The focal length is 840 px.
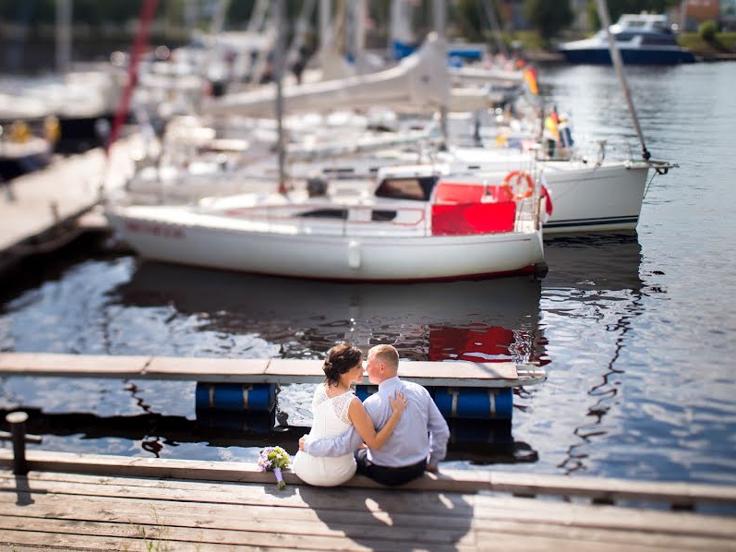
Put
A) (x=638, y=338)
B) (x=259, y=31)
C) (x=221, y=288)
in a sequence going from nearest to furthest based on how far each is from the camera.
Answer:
1. (x=638, y=338)
2. (x=221, y=288)
3. (x=259, y=31)

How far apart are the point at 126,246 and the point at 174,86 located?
27.4 metres

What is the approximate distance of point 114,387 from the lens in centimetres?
1203

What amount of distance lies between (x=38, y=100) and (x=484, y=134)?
113 ft

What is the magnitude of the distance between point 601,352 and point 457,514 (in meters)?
4.97

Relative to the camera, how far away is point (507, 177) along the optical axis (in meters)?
13.9

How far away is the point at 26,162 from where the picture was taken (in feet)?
97.7

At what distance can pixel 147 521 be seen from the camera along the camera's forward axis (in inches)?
244

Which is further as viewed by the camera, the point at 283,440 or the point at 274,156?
the point at 274,156

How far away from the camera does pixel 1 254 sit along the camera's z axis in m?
18.8

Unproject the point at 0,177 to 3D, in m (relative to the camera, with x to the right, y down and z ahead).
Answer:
(-12.69, -3.39, 28.95)

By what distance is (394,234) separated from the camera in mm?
15374

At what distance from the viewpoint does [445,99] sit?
1763cm

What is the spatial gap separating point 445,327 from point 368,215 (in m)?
3.56

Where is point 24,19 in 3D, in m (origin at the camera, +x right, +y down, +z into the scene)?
(-28.89, -21.55, 70.55)

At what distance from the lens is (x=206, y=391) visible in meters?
10.4

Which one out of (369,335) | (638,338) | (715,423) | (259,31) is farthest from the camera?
(259,31)

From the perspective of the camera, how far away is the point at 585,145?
12483mm

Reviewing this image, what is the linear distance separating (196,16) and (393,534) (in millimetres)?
69518

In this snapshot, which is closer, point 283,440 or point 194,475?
point 194,475

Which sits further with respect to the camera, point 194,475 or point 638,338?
point 638,338

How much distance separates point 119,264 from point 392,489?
14.8 m

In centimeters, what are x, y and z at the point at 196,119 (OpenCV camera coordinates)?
(-604, -551, 2959)
